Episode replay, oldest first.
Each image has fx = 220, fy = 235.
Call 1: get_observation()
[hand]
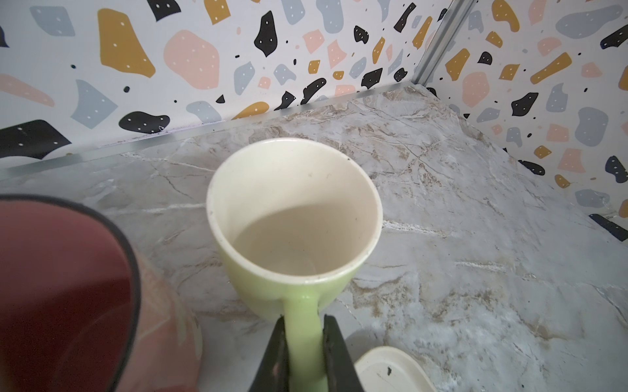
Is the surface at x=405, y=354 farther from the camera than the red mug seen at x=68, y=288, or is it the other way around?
surface at x=405, y=354
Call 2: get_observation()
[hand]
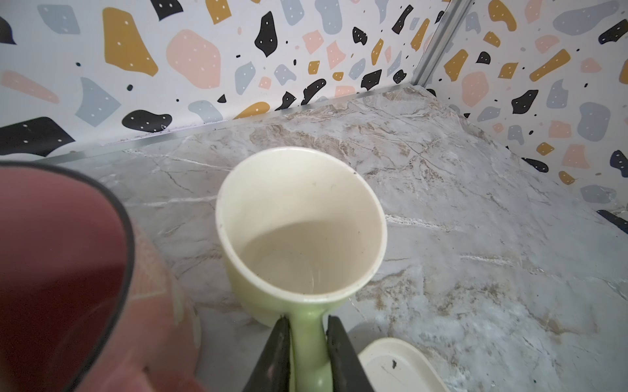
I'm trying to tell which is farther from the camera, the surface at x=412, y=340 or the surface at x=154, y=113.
surface at x=154, y=113
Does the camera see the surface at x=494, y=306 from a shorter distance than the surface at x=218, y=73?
Yes.
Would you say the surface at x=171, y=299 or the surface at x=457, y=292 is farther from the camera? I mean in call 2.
surface at x=457, y=292
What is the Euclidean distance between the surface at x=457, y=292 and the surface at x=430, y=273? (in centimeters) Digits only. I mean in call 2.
2.9
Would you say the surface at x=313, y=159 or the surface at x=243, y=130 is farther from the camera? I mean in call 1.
surface at x=243, y=130
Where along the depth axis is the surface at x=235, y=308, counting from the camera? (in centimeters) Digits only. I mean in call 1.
17.5
